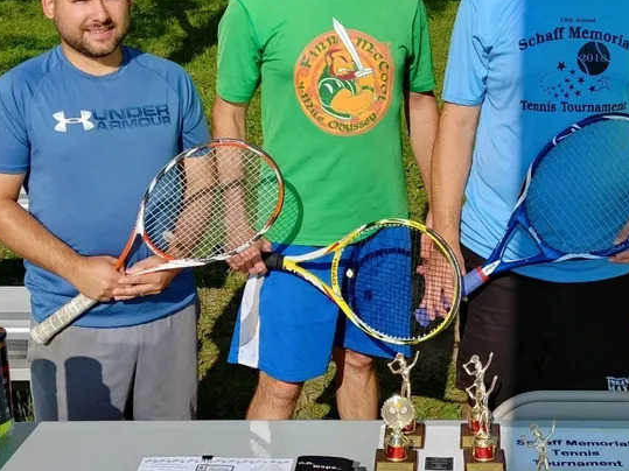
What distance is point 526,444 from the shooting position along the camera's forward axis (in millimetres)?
2908

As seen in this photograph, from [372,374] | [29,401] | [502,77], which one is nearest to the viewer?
[502,77]

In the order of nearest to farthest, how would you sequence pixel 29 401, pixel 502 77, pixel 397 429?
pixel 397 429, pixel 502 77, pixel 29 401

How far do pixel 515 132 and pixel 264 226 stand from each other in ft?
2.85

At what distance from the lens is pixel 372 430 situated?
9.97 feet

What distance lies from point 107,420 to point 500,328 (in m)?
1.26

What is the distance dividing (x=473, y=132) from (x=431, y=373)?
2174mm

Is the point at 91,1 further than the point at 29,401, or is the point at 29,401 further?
the point at 29,401

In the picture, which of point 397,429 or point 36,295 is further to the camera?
point 36,295

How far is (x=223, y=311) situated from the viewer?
6143mm

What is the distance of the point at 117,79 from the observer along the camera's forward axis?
3539 mm

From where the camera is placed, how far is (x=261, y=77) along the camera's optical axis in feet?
12.2

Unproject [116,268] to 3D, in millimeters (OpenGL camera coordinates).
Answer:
(-584, -97, -3472)

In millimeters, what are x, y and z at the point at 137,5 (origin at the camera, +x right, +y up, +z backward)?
(-1986, 2608, -13008)

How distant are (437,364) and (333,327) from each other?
1.82 metres

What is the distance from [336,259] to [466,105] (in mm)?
623

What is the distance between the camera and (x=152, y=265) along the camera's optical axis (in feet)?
11.3

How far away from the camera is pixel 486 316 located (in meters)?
3.60

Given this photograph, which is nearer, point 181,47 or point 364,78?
point 364,78

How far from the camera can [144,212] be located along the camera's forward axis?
11.3 ft

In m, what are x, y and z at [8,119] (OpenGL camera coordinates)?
(-0.90, 0.35, -3.47)

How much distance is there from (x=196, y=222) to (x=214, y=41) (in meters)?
7.93

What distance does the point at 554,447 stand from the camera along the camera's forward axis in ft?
9.56
